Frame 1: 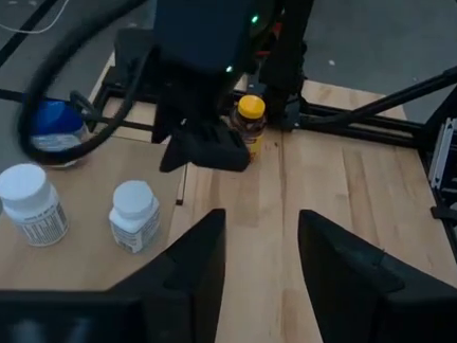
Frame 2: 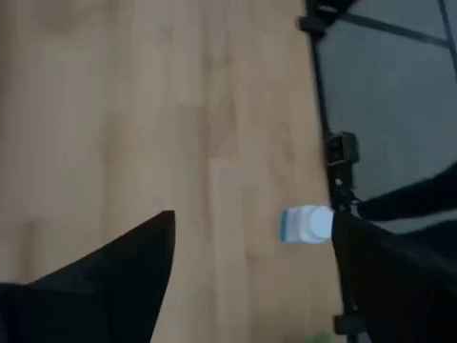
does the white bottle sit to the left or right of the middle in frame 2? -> right
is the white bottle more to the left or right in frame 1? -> left
